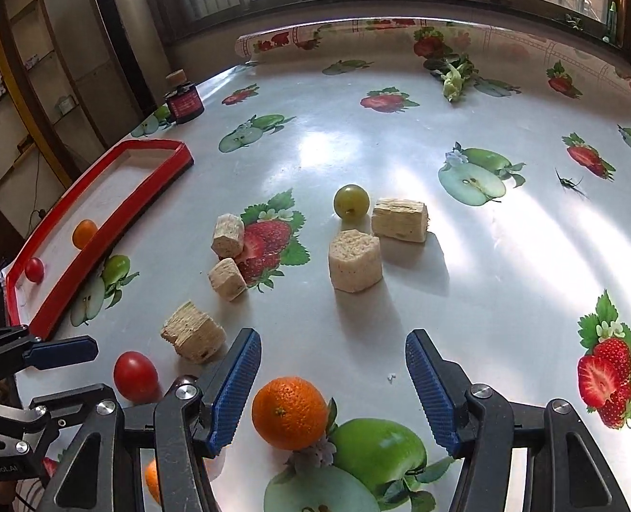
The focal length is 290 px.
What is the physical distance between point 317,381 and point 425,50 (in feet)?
1.886

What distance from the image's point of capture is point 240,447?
132mm

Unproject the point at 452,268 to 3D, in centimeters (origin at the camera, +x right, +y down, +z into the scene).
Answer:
(8.7, 0.8, 17.4)

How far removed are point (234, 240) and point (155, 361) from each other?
10.3cm

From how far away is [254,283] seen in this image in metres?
0.198

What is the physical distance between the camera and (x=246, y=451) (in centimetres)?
13.0

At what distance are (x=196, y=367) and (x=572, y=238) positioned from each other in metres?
0.286

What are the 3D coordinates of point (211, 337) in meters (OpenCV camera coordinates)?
(-0.059, 0.045, 0.154)

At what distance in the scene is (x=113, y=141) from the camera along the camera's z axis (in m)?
1.668

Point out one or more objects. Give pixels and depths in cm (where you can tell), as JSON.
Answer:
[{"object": "tray", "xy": [106, 235], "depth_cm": 24.5}, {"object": "dark jar", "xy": [184, 101], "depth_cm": 41.1}, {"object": "orange", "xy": [289, 413], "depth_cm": 11.4}, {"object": "small tomato", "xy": [33, 269]}, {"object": "green grape", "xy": [352, 200], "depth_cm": 20.0}]

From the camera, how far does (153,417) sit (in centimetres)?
6.5

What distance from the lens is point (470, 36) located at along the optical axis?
0.372 metres

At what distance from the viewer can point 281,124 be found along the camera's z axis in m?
0.338

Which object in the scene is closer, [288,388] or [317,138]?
[288,388]

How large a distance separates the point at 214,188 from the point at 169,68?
203.3 cm

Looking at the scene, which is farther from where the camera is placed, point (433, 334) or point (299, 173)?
point (299, 173)

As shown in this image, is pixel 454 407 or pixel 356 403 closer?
pixel 454 407

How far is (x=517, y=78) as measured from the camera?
351 millimetres
